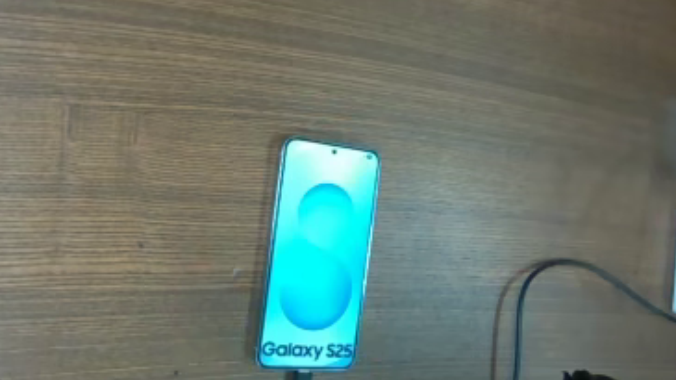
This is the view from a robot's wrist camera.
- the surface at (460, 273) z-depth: 45.3 cm.
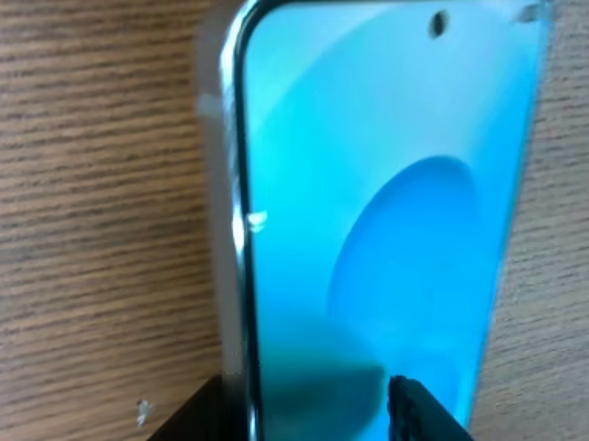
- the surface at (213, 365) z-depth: 11.4 cm.
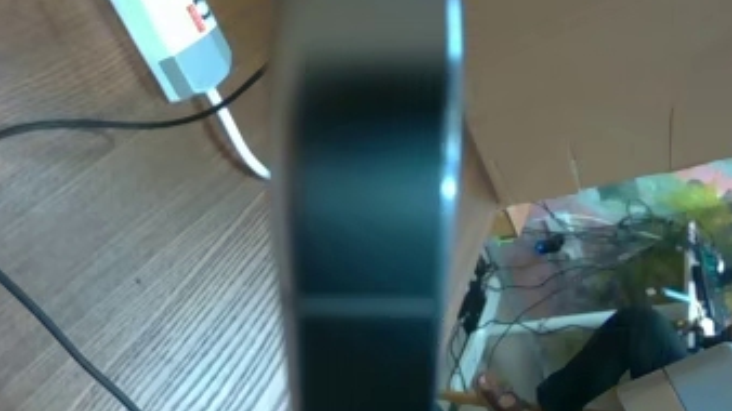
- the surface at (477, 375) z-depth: 251.6 cm.
